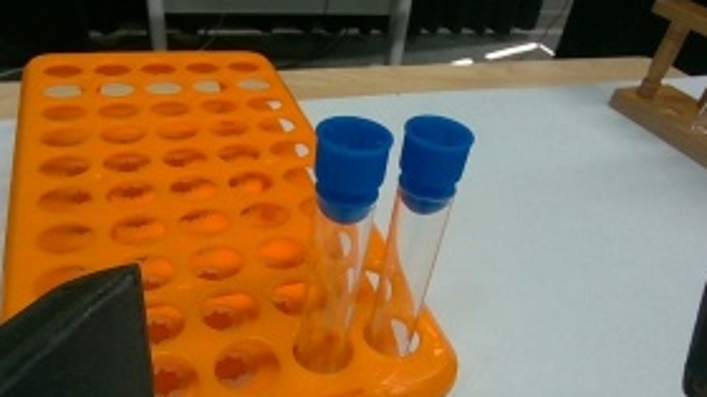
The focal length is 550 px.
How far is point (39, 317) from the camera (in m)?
0.068
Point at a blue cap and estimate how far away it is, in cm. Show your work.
Pixel: (352, 137)
Endpoints: (354, 117), (354, 221)
Span in pixels = 221 - 117 = 104 px
True span ≈ 2.3 cm
Depth = focal length · true span / span in pixels = 550 · 2.3 / 104 = 12.2 cm
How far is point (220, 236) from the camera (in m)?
0.194
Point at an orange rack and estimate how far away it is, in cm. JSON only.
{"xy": [162, 183], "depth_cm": 21.3}
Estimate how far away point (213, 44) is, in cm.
196.1
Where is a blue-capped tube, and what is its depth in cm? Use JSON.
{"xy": [438, 140], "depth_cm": 12.6}
